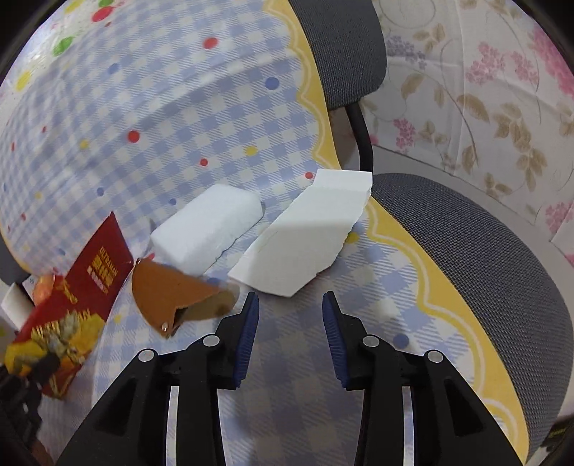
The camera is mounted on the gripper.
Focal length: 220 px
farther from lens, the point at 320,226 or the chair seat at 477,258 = point at 320,226
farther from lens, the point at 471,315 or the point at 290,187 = point at 290,187
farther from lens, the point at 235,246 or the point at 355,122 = point at 355,122
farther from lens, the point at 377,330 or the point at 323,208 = point at 323,208
